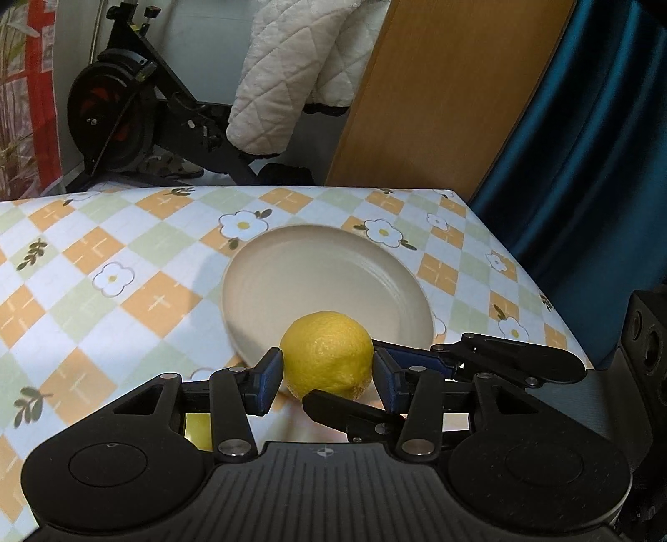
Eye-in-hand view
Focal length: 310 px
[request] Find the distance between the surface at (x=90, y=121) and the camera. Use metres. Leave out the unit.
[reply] 0.803
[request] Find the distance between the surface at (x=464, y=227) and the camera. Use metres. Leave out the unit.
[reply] 0.494
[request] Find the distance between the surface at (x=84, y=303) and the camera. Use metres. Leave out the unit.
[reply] 0.219
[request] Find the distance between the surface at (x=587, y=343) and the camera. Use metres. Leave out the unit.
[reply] 0.386
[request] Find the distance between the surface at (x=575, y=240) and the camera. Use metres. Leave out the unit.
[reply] 0.466
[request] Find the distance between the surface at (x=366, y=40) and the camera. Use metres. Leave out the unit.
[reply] 0.561
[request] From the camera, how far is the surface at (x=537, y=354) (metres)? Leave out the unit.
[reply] 0.157
